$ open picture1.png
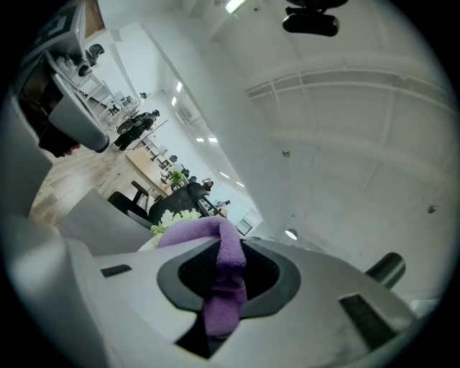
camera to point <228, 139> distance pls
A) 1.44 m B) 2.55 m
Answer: B) 2.55 m
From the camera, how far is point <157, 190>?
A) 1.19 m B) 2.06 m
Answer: A) 1.19 m
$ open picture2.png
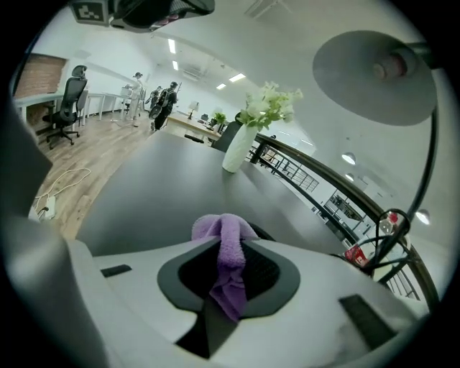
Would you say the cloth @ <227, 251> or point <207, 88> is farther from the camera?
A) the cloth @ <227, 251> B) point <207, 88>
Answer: B) point <207, 88>
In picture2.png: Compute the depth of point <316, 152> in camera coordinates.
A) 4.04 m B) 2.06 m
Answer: A) 4.04 m
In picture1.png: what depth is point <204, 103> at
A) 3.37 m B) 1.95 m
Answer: B) 1.95 m
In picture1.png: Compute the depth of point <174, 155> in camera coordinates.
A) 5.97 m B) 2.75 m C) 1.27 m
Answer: A) 5.97 m
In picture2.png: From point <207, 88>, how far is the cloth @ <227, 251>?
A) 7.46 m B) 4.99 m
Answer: A) 7.46 m
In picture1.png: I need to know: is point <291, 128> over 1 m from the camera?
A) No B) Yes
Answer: B) Yes
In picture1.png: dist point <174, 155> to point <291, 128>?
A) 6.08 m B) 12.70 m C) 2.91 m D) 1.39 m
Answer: A) 6.08 m
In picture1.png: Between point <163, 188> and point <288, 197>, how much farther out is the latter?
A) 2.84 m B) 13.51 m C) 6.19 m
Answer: A) 2.84 m
